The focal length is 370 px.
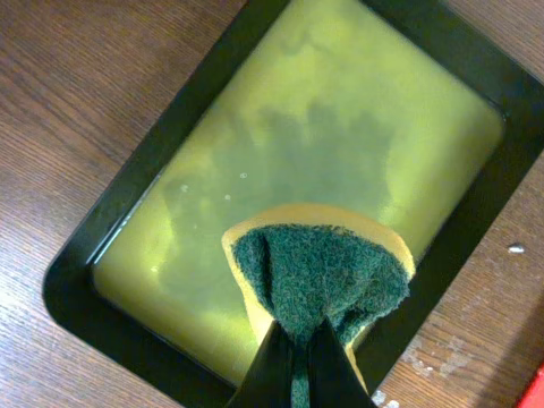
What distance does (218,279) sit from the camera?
24.2 cm

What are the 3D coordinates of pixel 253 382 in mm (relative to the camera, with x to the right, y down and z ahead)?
(-3, 31, 64)

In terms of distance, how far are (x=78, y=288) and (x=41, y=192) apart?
0.067 m

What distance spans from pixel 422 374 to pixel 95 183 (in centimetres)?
25.3

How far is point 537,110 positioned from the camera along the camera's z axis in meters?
0.210

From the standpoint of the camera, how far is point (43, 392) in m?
0.246

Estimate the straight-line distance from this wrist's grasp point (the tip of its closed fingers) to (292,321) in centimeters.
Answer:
1.5

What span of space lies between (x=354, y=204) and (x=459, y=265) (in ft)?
0.245

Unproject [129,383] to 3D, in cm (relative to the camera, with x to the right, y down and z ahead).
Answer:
(-9.2, 11.7, 24.6)

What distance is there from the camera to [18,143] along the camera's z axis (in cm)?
24.5

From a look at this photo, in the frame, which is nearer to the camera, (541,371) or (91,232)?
(91,232)

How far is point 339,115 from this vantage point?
0.242m

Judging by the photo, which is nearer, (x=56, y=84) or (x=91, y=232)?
(x=91, y=232)

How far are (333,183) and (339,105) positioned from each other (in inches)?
2.02

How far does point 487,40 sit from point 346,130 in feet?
0.318

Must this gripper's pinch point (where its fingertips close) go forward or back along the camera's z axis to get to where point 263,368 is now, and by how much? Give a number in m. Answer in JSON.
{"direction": "back", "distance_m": 0.028}

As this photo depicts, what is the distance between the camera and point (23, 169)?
24.5 centimetres

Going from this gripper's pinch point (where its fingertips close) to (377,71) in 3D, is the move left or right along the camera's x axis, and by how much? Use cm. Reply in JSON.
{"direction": "right", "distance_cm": 6.4}

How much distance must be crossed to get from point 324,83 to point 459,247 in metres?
0.136

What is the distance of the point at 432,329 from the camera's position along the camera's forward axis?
0.246 m

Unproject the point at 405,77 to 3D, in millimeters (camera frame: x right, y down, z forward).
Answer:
(90, -86, 242)

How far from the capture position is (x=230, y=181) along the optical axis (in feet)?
0.792

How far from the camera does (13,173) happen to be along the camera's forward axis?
0.245m

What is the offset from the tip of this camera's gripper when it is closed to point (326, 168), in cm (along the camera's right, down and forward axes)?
(2.9, -5.8, 14.7)

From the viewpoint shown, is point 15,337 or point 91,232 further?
point 15,337
